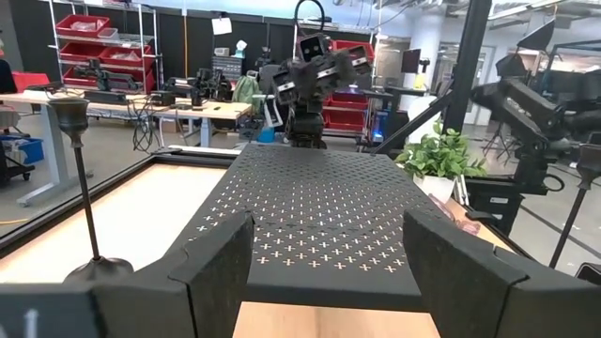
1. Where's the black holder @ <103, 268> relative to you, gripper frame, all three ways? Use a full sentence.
Using the gripper's own axes, the move from the fingertips to the black holder @ <103, 268> is 235 millimeters to the left, 162 millimeters down and 184 millimeters forward.
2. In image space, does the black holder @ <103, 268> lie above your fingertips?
No.
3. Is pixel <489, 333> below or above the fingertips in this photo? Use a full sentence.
In the photo, pixel <489, 333> is below the fingertips.
